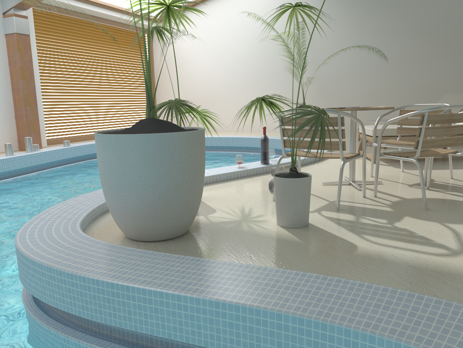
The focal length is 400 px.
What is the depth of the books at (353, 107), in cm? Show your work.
Edges: (338, 108), (372, 107)
Real size ≈ 30.8 cm
Size in pixels = √((372 - 338)² + (108 - 107)²) = 34 px
Depth = focal length · real size / size in pixels = 400 · 30.8 / 34 = 362.4 cm
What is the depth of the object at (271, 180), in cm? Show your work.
Edges: (283, 165), (270, 192)
Real size ≈ 27.2 cm
Size in pixels = √((283 - 270)² + (192 - 165)²) = 30 px
Depth = focal length · real size / size in pixels = 400 · 27.2 / 30 = 362.7 cm
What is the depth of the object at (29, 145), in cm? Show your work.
Edges: (27, 136), (29, 152)
Real size ≈ 26.4 cm
Size in pixels = √((29 - 27)² + (152 - 136)²) = 16 px
Depth = focal length · real size / size in pixels = 400 · 26.4 / 16 = 660.0 cm
